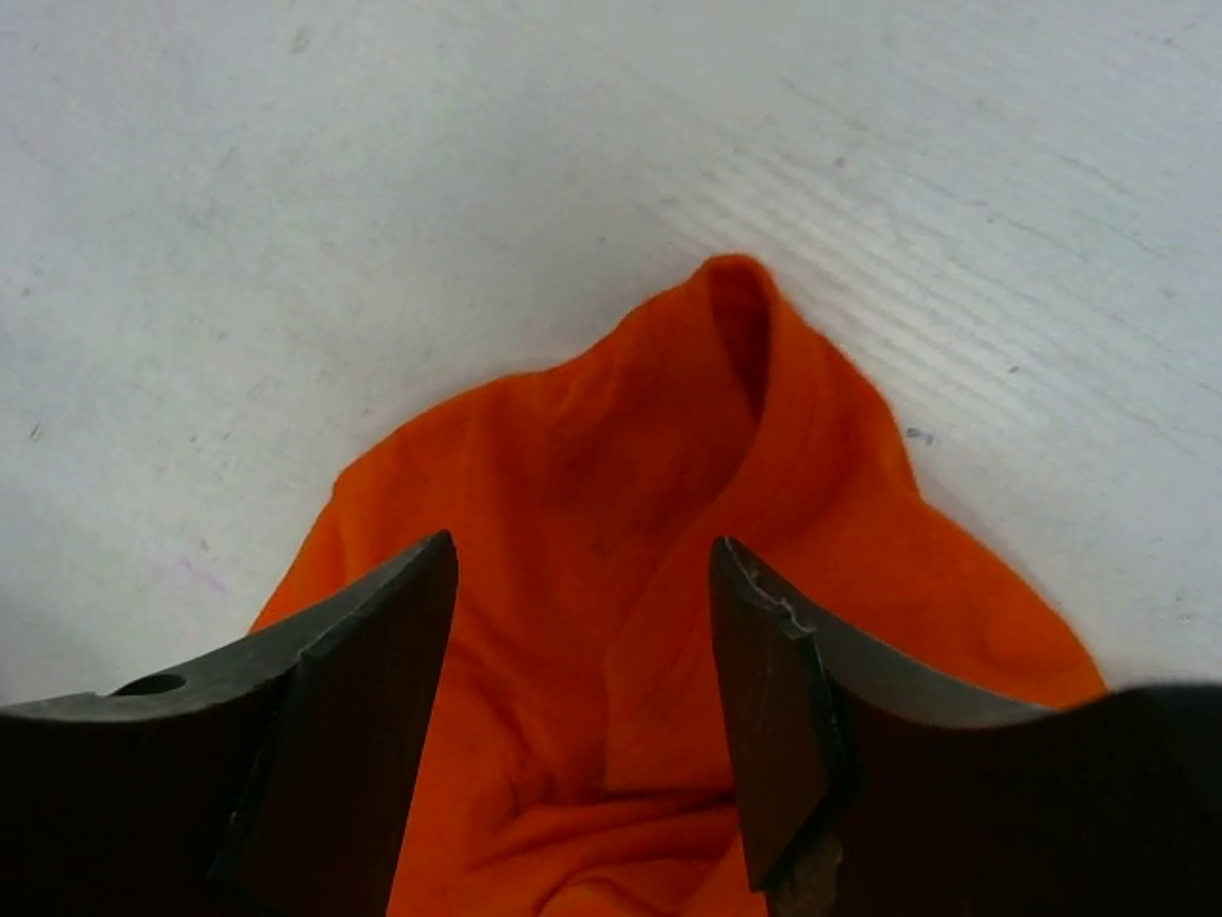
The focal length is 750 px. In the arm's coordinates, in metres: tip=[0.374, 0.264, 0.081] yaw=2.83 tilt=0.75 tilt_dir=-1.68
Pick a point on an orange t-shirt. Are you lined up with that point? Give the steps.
Orange t-shirt: at (631, 497)
Where the gripper would land if lowered straight down: (625, 499)
Error right in the picture ~ 0.002 m
Error up in the picture ~ 0.001 m
Picture right, in the arm's axes = (cos(yaw), sin(yaw)) = (cos(2.83), sin(2.83)) = (-0.952, 0.307)
Picture up, in the arm's axes = (-sin(yaw), cos(yaw)) = (-0.307, -0.952)
Move = error right * picture right + error up * picture up = 0.002 * (-0.952, 0.307) + 0.001 * (-0.307, -0.952) = (-0.002, 0.000) m
Target = tip + move = (0.374, 0.264) + (-0.002, 0.000) = (0.372, 0.264) m
Distance to move = sqrt((-0.002)**2 + 0.000**2) = 0.002 m
Lined up (within 0.02 m)? 0.002 < 0.02, so yes
